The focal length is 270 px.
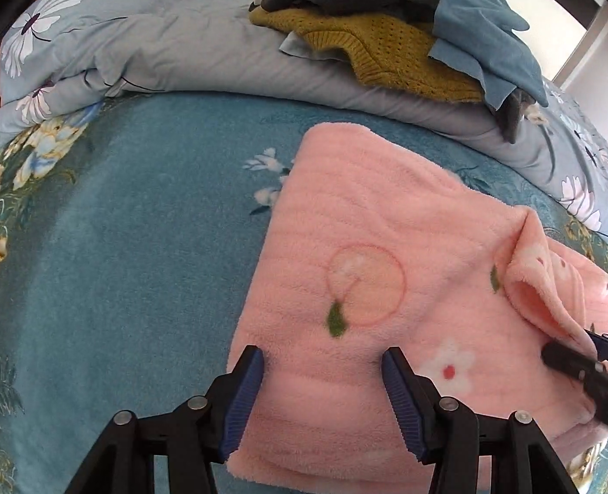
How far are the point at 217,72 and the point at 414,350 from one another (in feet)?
0.98

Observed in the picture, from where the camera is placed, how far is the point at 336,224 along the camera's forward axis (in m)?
0.14

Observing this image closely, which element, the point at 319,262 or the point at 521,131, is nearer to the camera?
the point at 319,262

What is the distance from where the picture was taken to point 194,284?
17.2 cm

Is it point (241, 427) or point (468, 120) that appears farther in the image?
point (468, 120)

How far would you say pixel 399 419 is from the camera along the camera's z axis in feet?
0.27

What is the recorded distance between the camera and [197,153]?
0.718ft

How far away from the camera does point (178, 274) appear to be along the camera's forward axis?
6.84 inches

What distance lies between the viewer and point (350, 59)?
0.642 ft

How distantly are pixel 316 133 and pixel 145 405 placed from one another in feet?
0.69

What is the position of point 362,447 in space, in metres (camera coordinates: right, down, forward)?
(0.026, 0.090, 0.094)

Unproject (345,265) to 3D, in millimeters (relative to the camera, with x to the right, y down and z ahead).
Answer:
(20, 9, 129)

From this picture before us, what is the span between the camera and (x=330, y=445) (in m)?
0.10

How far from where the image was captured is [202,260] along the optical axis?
0.589 ft

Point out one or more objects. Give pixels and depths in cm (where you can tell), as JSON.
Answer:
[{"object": "teal bed sheet", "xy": [120, 258], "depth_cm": 17.4}, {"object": "pink fleece garment", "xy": [359, 245], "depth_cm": 13.3}, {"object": "rolled grey-blue floral duvet", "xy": [194, 58]}]

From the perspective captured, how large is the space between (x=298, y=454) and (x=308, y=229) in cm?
10.9

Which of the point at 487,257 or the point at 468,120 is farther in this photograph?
the point at 468,120

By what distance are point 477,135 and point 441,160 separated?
0.06 meters
